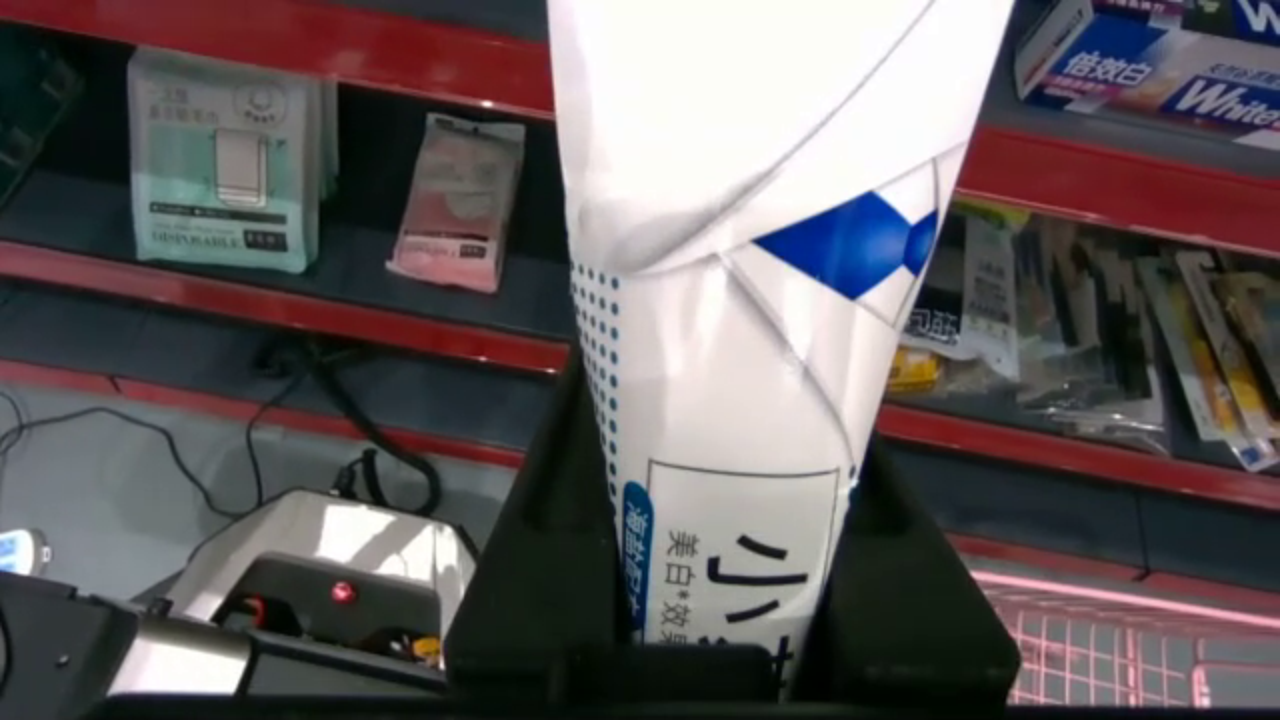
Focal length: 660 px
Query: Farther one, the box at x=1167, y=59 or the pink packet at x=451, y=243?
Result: The pink packet.
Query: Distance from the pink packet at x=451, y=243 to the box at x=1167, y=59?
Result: 62 cm.
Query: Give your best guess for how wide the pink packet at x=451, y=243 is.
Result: 12 cm.
